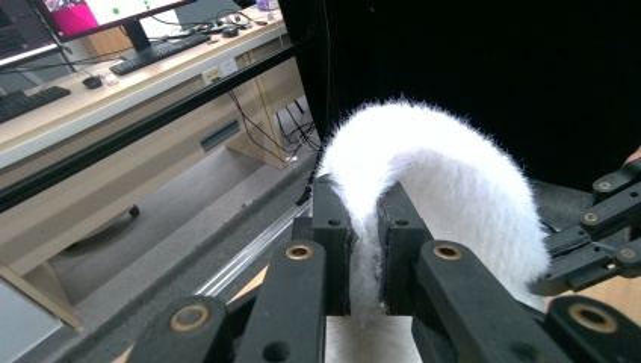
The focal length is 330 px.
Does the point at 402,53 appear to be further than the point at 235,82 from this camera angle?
Yes

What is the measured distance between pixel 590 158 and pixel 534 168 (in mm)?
198

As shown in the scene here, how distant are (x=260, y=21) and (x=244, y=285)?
1249 mm

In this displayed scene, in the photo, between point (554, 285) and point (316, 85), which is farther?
point (316, 85)

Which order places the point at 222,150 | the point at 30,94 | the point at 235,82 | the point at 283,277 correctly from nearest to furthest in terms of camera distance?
the point at 283,277, the point at 235,82, the point at 30,94, the point at 222,150

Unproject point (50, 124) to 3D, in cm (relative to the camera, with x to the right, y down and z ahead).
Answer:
(-87.1, -18.4, 104.8)

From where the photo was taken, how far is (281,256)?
7.0 centimetres

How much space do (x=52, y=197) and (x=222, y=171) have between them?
928 millimetres

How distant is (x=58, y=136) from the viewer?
1051 millimetres

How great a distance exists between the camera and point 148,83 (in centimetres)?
122.2

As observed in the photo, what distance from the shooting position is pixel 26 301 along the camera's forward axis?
1.135 m

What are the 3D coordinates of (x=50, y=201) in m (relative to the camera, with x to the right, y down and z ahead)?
(-0.934, 0.069, 1.124)

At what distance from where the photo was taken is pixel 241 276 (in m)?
1.363

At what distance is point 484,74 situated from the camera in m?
1.260

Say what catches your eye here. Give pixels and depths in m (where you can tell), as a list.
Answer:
- desk (114, 91): 1.170 m
- hat (445, 174)

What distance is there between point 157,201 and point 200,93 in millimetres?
1052

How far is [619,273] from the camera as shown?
168 mm

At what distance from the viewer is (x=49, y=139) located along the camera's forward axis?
3.400ft
